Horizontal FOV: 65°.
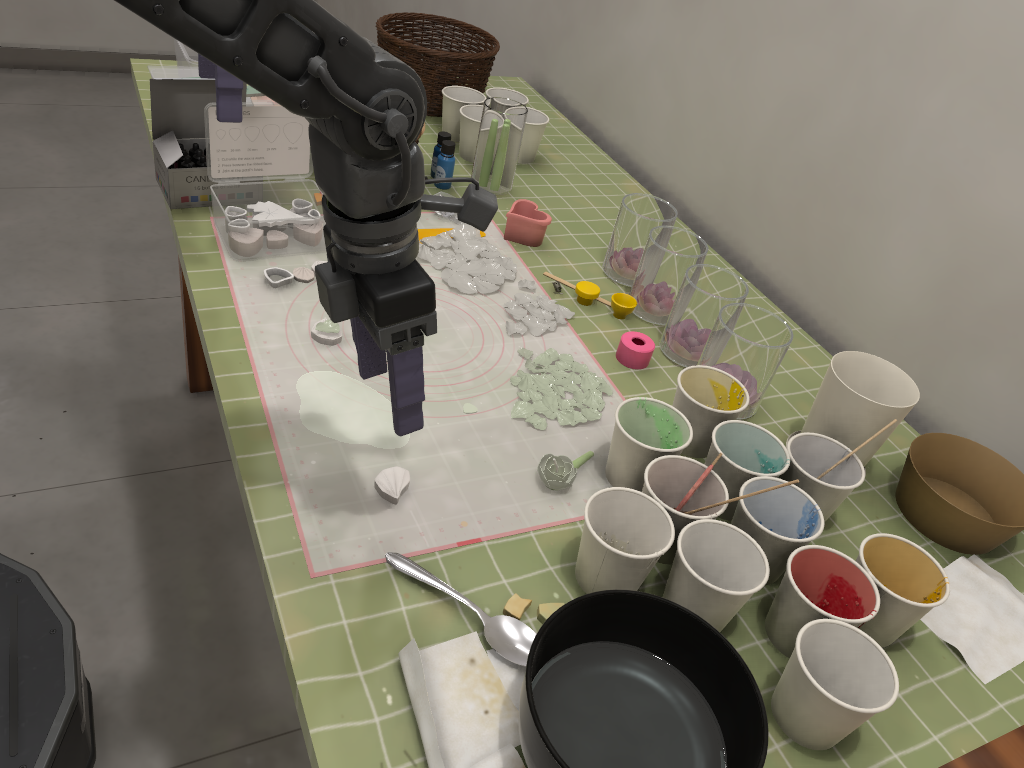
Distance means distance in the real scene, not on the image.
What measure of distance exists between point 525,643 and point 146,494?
1248 millimetres

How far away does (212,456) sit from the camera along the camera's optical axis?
1.781 meters

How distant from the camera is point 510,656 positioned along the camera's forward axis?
0.667 meters

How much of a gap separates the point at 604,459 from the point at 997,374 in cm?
50.2

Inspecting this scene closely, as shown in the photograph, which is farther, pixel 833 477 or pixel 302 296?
pixel 302 296

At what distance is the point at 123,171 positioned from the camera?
2.681 m

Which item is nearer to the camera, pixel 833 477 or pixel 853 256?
pixel 833 477

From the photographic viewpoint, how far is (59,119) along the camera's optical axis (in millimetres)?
2881

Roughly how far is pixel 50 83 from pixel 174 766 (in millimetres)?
2826

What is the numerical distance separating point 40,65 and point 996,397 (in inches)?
138.44

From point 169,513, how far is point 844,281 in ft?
4.382

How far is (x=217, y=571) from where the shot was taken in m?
1.556

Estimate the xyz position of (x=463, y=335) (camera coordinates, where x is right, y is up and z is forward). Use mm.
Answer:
(-61, 61, 1018)

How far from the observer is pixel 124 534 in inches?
62.21

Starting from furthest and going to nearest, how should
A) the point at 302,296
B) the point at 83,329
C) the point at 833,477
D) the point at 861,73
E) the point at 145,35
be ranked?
the point at 145,35, the point at 83,329, the point at 861,73, the point at 302,296, the point at 833,477

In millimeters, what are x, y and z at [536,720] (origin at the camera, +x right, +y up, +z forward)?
(17, -227, 544)

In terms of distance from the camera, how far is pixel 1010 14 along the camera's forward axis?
90.8cm

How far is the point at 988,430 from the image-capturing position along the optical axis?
39.05 inches

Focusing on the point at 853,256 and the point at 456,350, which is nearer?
the point at 456,350

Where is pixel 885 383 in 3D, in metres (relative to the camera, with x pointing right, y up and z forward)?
(0.428, 0.001, 0.922)

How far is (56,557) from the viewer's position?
1.512m

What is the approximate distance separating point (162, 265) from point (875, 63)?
193.5 centimetres

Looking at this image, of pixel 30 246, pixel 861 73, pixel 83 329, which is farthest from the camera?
pixel 30 246
